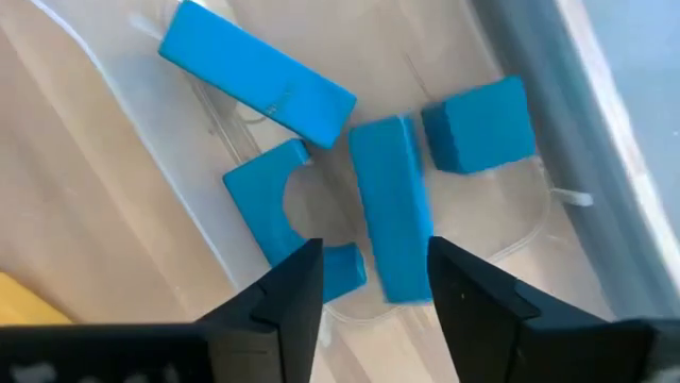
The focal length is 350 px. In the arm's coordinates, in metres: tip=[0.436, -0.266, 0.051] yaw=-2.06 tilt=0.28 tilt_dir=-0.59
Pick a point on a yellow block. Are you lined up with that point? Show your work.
Yellow block: pixel (24, 309)
Where the gripper would land: (371, 233)
Offset right in the picture ≈ -0.147 m
Offset up in the picture ≈ -0.035 m
Picture right, in the arm's axes = (cos(yaw), sin(yaw)) = (cos(-2.06), sin(-2.06)) = (-0.470, -0.883)
Picture up, in the arm's axes = (-sin(yaw), cos(yaw)) = (0.883, -0.470)
Move = offset right × picture right + offset up × picture up = -0.147 × (-0.470, -0.883) + (-0.035) × (0.883, -0.470) = (0.038, 0.146) m
Target = tip + move = (0.436, -0.266) + (0.038, 0.146) = (0.474, -0.120) m
Distance to move = √(0.038² + 0.146²) = 0.151 m
Lined up (within 0.02 m)? 0.151 ≥ 0.02, so no
